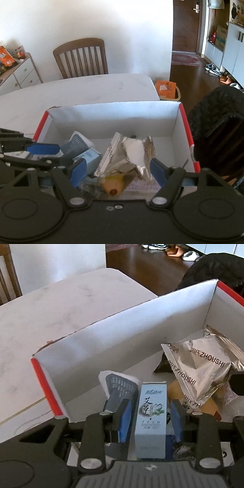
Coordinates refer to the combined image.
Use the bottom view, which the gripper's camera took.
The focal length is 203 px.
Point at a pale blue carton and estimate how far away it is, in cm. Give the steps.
Location: (152, 413)
Edges: (136, 420), (166, 421)
Apparent span = √((166 − 136)² + (421 − 420)²) = 30 px
Real span ≈ 3.0 cm
Distance from the camera = focal length × real span / apparent span = 203 × 3.0 / 30 = 20.3 cm
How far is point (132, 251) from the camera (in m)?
2.279
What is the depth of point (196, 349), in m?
0.241
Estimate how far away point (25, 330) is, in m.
0.343
